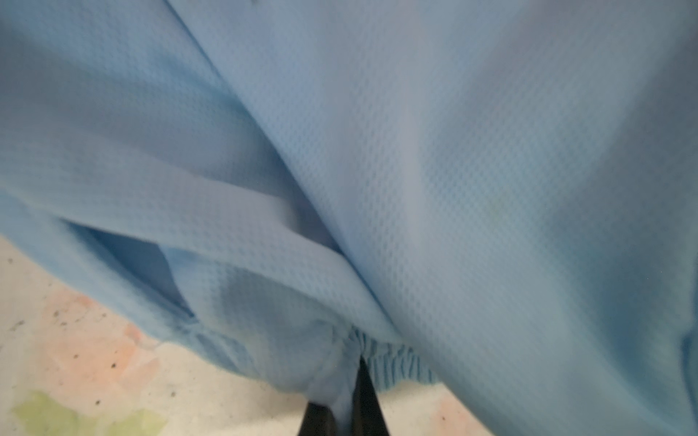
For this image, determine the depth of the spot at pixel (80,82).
0.066 m.
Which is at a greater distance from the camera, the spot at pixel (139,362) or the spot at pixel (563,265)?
The spot at pixel (139,362).
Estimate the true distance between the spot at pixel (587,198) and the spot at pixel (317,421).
0.093 m.
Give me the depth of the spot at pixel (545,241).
0.073 m.
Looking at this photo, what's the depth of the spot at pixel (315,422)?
0.063 m.
